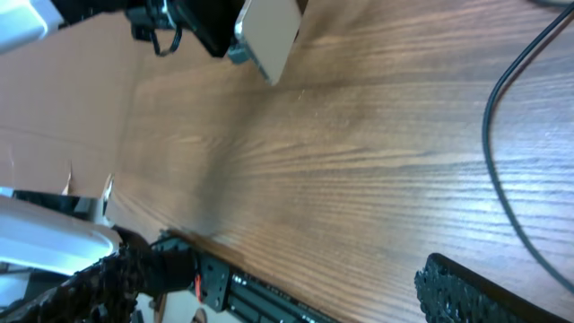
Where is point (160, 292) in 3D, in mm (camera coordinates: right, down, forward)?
(-180, 193, 421)

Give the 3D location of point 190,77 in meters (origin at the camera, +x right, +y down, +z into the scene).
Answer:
(-0.221, -0.195, 0.685)

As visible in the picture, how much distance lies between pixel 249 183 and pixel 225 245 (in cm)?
11.3

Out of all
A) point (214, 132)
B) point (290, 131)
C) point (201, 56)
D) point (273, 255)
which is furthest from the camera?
point (201, 56)

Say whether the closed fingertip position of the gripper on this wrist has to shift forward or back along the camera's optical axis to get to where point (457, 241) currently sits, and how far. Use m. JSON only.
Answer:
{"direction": "forward", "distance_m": 0.176}

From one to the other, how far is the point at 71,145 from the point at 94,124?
89 millimetres

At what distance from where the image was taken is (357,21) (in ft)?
1.306

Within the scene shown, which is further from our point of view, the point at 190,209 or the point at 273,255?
the point at 190,209

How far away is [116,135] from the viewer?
0.925 metres

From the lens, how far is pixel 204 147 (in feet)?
1.918

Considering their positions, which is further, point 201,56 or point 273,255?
point 201,56

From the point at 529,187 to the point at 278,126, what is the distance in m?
0.313

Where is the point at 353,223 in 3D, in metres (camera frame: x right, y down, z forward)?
(0.082, 0.075, 0.343)

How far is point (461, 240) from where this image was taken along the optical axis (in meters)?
0.269

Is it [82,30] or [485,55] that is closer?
[485,55]

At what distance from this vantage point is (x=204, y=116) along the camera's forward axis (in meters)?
0.608

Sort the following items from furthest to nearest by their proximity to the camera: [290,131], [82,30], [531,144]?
[82,30] > [290,131] > [531,144]

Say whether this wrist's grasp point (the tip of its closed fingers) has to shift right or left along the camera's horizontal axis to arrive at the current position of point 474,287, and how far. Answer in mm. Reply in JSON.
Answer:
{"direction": "right", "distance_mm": 47}

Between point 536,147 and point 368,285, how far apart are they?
8.12 inches

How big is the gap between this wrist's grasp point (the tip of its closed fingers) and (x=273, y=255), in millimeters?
333

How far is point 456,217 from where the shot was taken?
275mm

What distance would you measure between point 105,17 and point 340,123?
34.24 inches

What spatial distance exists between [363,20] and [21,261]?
0.495 metres

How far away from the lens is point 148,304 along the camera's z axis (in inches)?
23.05

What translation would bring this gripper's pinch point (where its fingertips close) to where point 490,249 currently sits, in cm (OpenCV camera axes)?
(18.1, 4.4, 15.9)

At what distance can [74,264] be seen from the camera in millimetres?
337

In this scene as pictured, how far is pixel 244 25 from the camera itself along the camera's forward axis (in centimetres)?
22.1
